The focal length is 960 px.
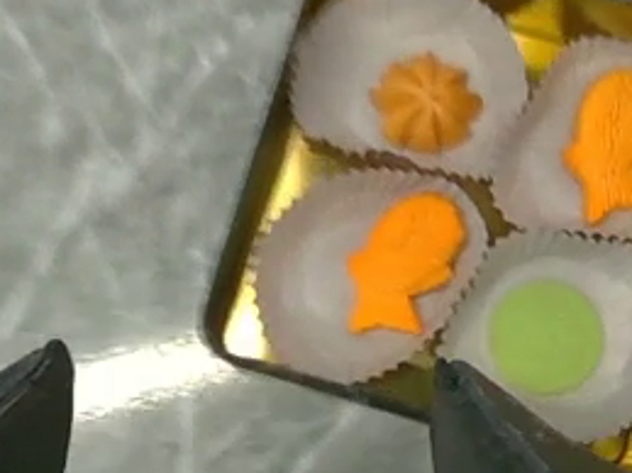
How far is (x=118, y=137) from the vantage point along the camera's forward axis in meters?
0.401

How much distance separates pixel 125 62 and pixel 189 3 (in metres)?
0.037

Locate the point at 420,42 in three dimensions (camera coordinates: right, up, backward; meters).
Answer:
(0.039, 0.073, -0.365)

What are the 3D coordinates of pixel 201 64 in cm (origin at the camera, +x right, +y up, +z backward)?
(-4.9, 7.3, -40.8)

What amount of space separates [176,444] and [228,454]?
21 millimetres

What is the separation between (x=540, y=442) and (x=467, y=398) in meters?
0.020

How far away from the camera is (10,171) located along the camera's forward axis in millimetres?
397

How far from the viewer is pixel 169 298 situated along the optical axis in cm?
38.9

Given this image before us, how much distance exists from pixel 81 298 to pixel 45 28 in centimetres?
11.9

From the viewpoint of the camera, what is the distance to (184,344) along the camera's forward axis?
38.5cm

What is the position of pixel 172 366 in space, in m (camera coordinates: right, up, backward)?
(-0.058, -0.053, -0.383)

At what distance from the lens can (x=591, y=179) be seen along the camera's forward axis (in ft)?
1.160

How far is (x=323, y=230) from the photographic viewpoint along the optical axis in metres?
0.350

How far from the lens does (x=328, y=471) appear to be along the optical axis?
37.7 cm

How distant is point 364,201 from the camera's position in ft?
1.153

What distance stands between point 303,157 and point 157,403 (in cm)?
11.5

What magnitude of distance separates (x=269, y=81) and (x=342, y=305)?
113mm

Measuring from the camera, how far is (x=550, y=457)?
0.102m
